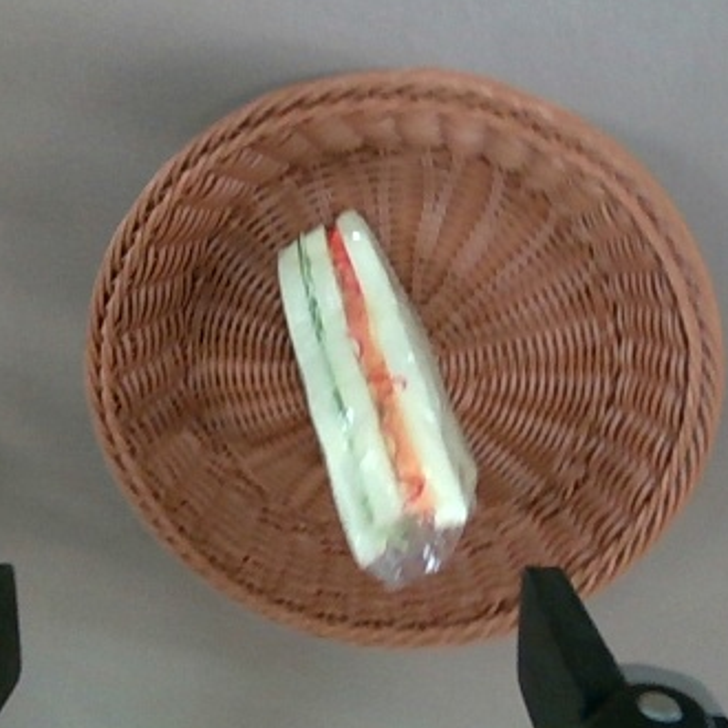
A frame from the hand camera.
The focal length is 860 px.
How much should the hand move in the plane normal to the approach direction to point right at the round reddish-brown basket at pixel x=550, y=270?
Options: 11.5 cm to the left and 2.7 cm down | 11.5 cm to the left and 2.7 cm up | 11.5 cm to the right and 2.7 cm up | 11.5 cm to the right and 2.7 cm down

11.5 cm to the right and 2.7 cm up

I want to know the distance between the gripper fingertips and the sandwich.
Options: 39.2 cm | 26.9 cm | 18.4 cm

18.4 cm

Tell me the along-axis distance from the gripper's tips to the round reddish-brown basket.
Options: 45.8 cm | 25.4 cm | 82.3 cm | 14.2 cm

25.4 cm

